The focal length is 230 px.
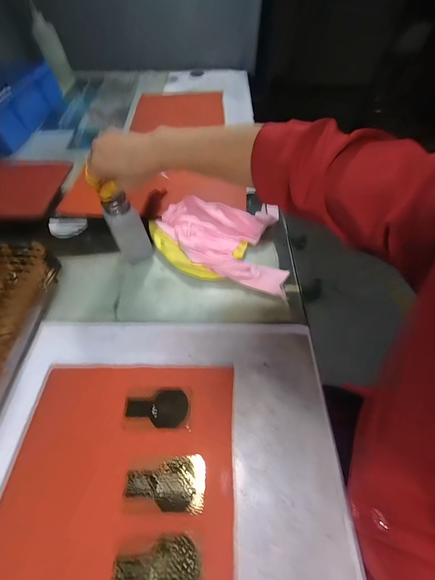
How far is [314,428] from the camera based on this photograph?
11.60 inches

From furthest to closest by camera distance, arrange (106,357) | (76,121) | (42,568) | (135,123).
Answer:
(135,123) > (76,121) > (106,357) > (42,568)

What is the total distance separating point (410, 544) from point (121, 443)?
28.5cm

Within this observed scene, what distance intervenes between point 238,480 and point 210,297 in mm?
256

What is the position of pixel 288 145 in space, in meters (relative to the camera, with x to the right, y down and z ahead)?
(0.078, -0.159, 0.256)

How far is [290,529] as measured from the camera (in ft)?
0.823

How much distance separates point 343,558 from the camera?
0.239 m

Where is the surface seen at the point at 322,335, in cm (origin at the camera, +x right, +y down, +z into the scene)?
(63.0, 27.1, 139.3)

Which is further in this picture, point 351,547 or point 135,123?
point 135,123

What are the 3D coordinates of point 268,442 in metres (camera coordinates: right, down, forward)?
(0.064, 0.192, 0.293)

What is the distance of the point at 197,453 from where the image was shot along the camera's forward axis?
28.1 centimetres

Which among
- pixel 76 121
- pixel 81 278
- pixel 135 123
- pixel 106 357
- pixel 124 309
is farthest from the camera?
pixel 135 123

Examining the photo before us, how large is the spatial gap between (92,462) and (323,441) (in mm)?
285

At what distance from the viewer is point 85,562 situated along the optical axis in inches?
9.23

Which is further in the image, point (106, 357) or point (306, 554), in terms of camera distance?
point (106, 357)

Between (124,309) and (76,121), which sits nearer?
(124,309)

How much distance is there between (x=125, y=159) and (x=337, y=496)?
0.476m

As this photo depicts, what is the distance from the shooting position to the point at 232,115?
112.0 centimetres

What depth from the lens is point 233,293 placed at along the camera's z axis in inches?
16.62

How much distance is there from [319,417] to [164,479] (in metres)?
0.203

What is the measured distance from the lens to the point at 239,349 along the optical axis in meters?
0.359

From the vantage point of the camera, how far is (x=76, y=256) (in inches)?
18.95

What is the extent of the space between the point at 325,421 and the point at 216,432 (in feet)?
0.460
